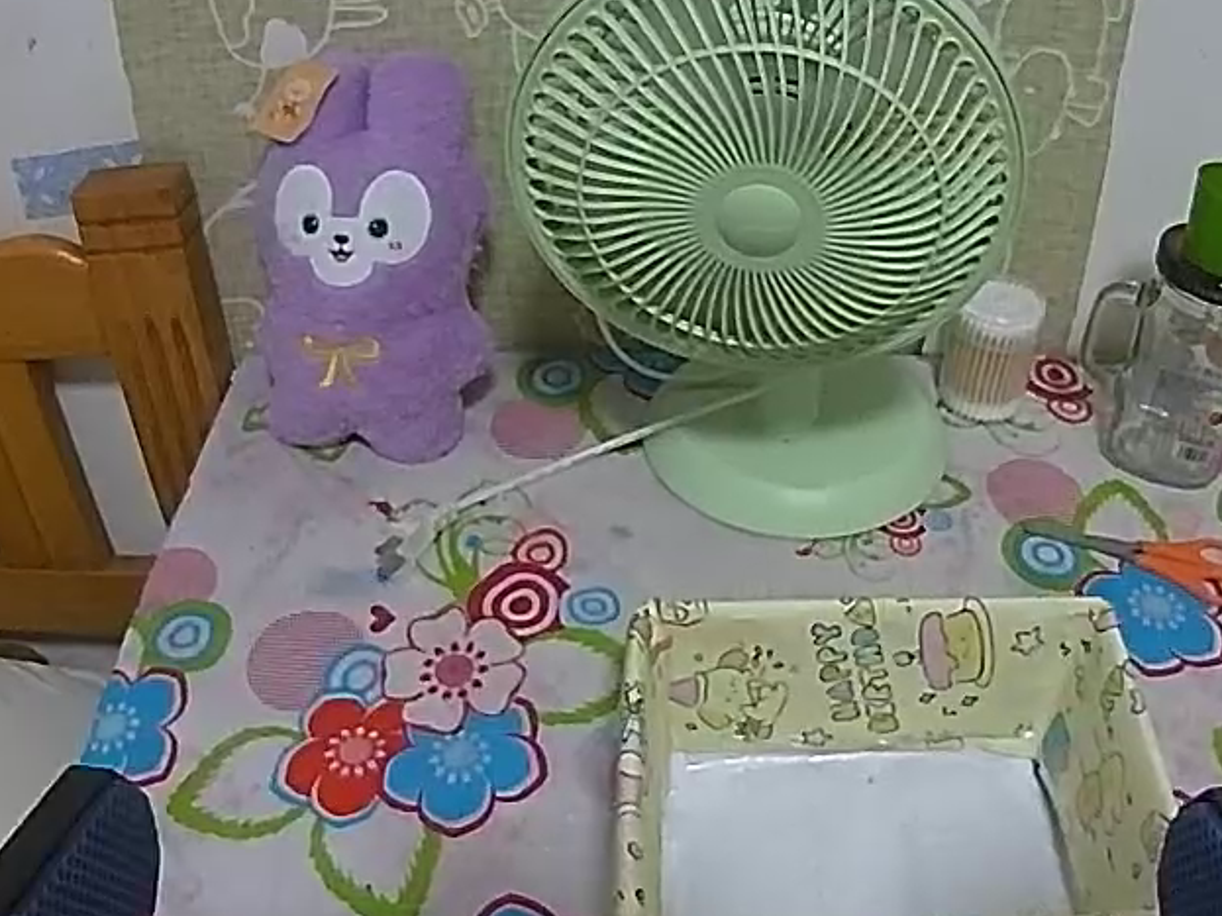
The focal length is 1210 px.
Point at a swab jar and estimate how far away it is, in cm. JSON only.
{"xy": [993, 357], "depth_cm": 69.2}
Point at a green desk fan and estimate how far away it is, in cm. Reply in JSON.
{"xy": [767, 220], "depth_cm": 47.6}
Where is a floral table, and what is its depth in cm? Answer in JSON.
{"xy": [326, 789], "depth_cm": 50.8}
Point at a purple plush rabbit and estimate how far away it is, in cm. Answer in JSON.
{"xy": [375, 259], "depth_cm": 63.0}
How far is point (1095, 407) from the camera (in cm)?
72.9
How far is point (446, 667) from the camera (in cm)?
56.7
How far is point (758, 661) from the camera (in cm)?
47.8
